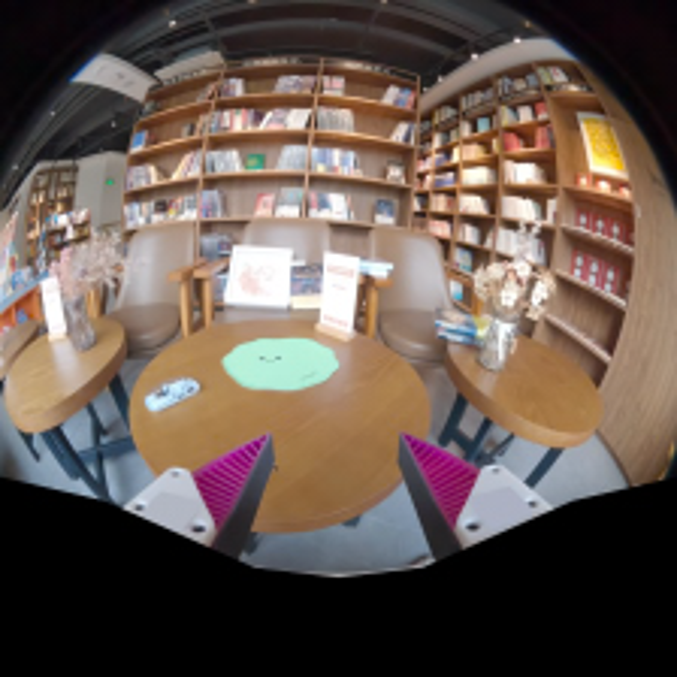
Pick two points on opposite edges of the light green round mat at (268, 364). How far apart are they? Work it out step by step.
Real size ≈ 25.2 cm
Edges: (222, 364), (336, 364)
Size in pixels = 336 − 222 = 114 px
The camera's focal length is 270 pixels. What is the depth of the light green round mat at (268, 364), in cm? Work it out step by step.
Distance from the camera = focal length × real size / size in pixels = 270 × 25.2 / 114 = 59.7 cm
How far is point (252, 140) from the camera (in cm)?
169.3
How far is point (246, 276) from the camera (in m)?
1.139
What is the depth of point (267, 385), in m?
0.486
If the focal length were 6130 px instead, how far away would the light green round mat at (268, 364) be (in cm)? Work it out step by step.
Distance from the camera = focal length × real size / size in pixels = 6130 × 25.2 / 114 = 1355.1 cm
